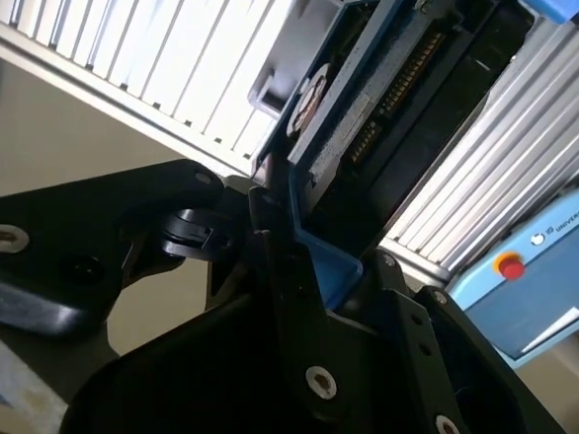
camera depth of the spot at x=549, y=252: 51.6 cm
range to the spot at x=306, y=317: 7.5 cm
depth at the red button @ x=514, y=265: 50.0 cm
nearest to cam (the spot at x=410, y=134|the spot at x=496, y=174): the spot at x=410, y=134
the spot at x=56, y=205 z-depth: 7.5 cm
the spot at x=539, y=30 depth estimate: 42.1 cm
